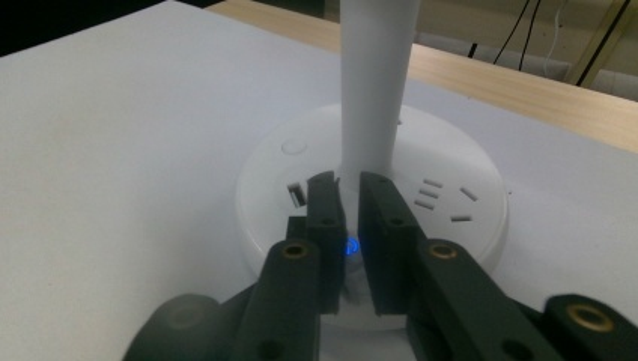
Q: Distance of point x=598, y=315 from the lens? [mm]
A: 53mm from the camera.
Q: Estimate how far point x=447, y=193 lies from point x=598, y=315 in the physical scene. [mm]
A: Straight line: 79mm.
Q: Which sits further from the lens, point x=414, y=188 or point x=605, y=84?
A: Probably point x=605, y=84.
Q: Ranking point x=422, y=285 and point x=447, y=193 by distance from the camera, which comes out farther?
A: I'd go with point x=447, y=193.
